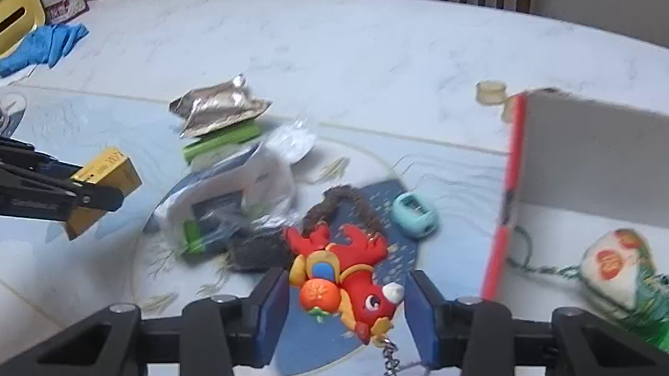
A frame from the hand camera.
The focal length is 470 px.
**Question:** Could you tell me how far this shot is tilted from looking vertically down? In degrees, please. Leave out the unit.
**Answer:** 43

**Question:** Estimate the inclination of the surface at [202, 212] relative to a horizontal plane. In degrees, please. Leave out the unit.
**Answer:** 76

